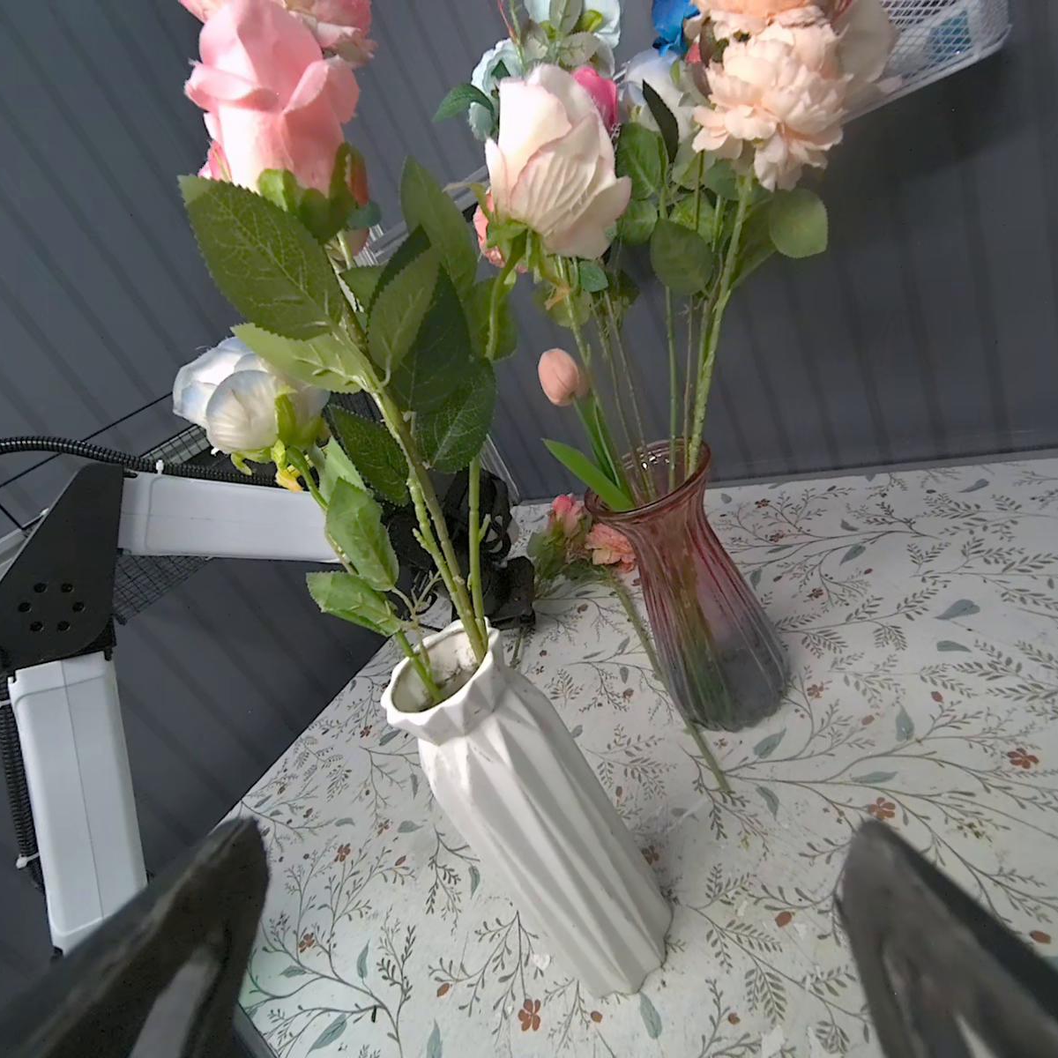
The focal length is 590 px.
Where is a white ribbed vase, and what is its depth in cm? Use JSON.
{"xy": [525, 805], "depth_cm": 30.7}
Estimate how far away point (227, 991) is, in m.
0.080
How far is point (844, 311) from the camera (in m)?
0.643
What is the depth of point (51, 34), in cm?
69.4
